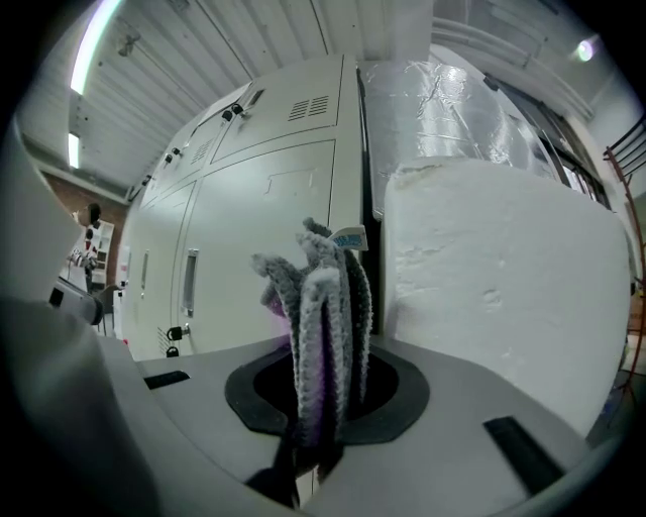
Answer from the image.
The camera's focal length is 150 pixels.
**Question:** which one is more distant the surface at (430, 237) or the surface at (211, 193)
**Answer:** surface at (211, 193)

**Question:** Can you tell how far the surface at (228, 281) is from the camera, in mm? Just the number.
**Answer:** 169

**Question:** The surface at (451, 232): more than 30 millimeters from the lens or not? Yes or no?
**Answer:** Yes.

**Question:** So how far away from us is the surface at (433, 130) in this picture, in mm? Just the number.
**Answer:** 210

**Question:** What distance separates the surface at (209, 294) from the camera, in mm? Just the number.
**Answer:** 175

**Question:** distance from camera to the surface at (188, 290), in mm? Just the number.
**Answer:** 189

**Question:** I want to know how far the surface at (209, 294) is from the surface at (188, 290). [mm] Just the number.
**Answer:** 61

